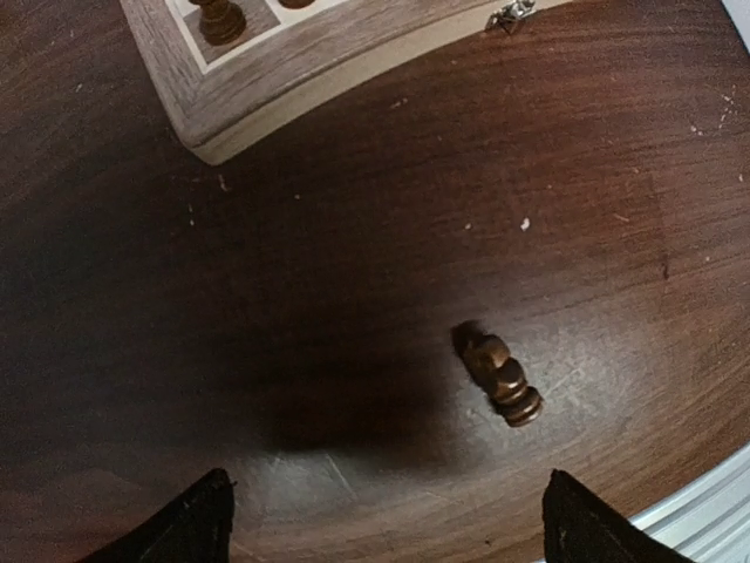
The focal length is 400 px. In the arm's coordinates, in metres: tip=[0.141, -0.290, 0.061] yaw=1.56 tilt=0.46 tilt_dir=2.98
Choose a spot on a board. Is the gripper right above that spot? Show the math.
Board: pixel (227, 94)
Going straight down, the gripper lands at: (379, 434)
Gap right in the picture ≈ -0.054 m
Gap up in the picture ≈ 0.121 m
Picture right, in the arm's axes = (cos(yaw), sin(yaw)) = (cos(1.56), sin(1.56)) = (0.011, 1.000)
Picture up, in the arm's axes = (-sin(yaw), cos(yaw)) = (-1.000, 0.011)
Move = gap right * picture right + gap up * picture up = -0.054 * (0.011, 1.000) + 0.121 * (-1.000, 0.011) = (-0.122, -0.053) m
Goal = tip + move = (0.141, -0.290) + (-0.122, -0.053) = (0.019, -0.343) m
Length of the move = sqrt((-0.122)^2 + (-0.053)^2) = 0.133 m
Lined up (within 0.02 m)? 0.133 >= 0.02, so no
